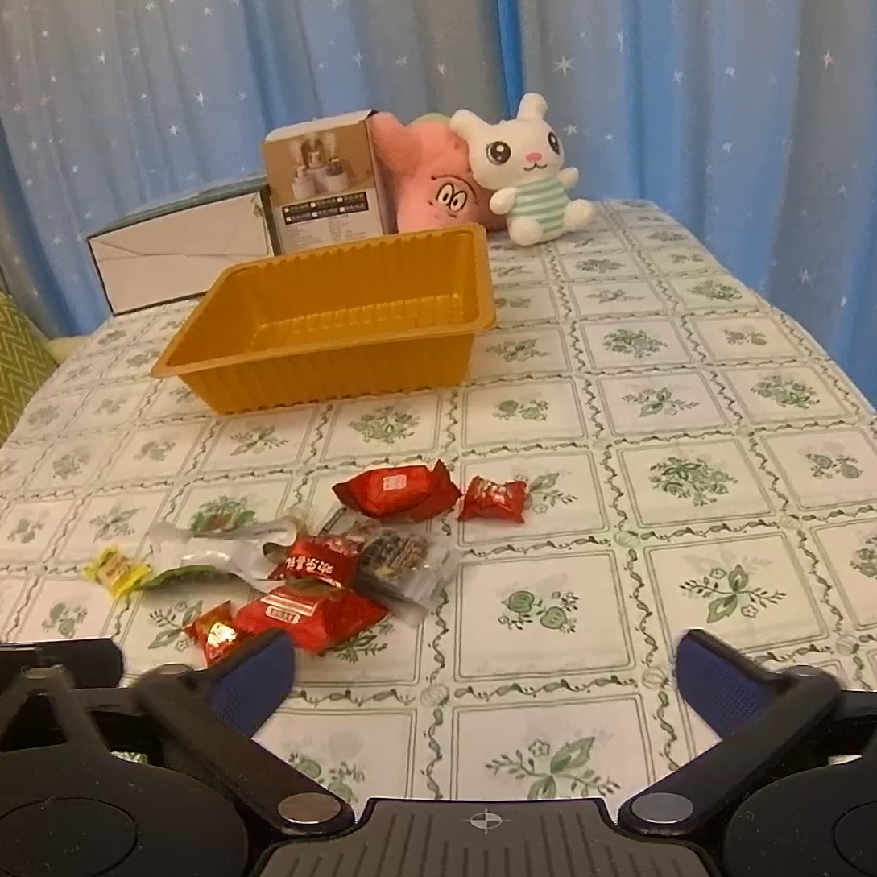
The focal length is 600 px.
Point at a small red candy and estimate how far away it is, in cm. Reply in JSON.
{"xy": [493, 499], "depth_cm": 34.0}
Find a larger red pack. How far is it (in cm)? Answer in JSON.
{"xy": [399, 491], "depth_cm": 32.9}
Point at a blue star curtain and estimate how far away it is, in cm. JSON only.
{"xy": [809, 95], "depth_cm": 66.7}
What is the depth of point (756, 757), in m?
0.064
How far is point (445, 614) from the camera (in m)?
0.304
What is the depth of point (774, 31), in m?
0.622
